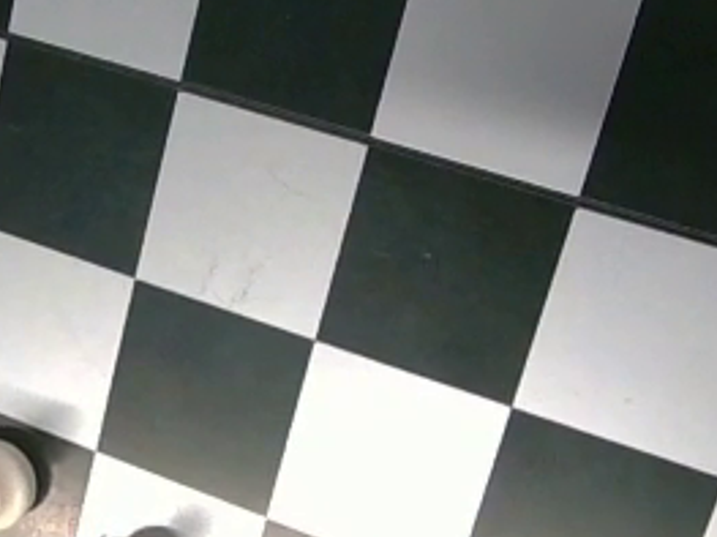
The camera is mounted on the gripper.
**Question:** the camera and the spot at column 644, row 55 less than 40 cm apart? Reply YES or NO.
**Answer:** YES.

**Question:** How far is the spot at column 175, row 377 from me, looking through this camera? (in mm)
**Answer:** 173 mm or so.

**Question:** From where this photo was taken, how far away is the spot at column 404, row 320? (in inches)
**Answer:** 6.4 in, roughly.

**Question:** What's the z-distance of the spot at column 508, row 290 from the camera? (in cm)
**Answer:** Maybe 15.9 cm.

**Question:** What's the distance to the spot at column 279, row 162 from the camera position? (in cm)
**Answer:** It's roughly 16.3 cm from the lens.

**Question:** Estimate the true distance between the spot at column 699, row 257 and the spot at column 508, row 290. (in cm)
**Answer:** It comes to 2.7 cm.

